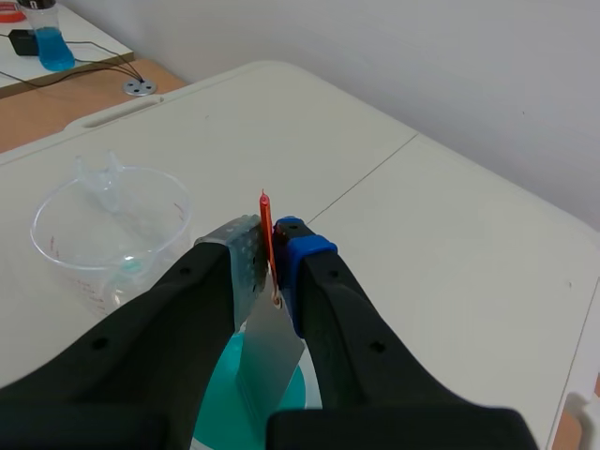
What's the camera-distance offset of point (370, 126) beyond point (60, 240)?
about 0.262m
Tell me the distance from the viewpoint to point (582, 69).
about 0.424m
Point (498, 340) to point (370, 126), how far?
about 0.317m
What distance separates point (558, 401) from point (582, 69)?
about 0.370m
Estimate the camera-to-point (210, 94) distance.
about 0.498m
